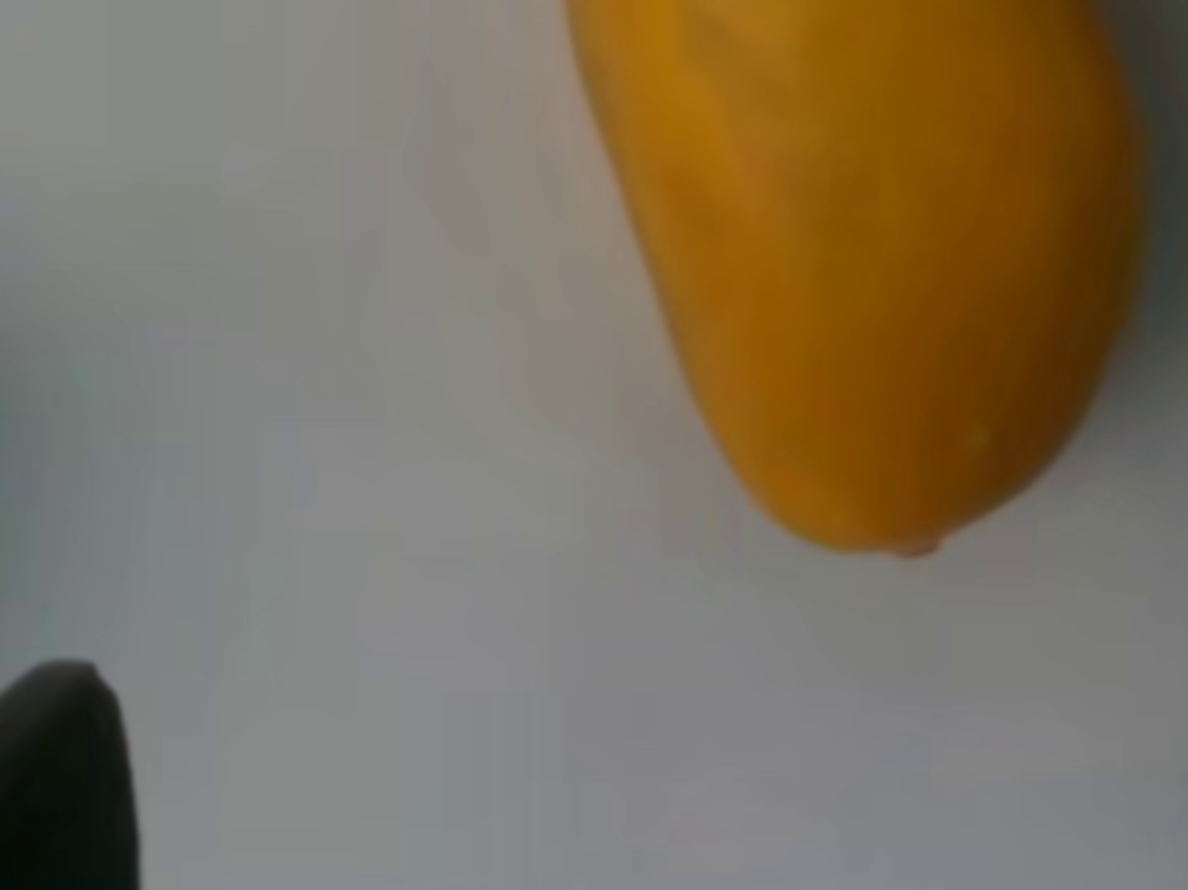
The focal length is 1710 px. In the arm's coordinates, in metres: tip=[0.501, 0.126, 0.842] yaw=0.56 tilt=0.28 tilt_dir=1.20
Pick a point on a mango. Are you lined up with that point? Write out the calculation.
Mango: at (852, 89)
Spot straight below the gripper: (443, 339)
Gap right in the picture ≈ 0.033 m
Gap up in the picture ≈ 0.038 m
Picture right, in the arm's axes = (cos(yaw), sin(yaw)) = (cos(0.56), sin(0.56)) = (0.847, 0.531)
Picture up, in the arm's axes = (-sin(yaw), cos(yaw)) = (-0.531, 0.847)
Move = gap right × picture right + gap up × picture up = 0.033 × (0.847, 0.531) + 0.038 × (-0.531, 0.847) = (0.008, 0.050) m
Goal = tip + move = (0.501, 0.126) + (0.008, 0.050) = (0.509, 0.176) m
Length of the move = √(0.008² + 0.050²) = 0.051 m
Lined up (within 0.02 m)? 0.051 ≥ 0.02, so no
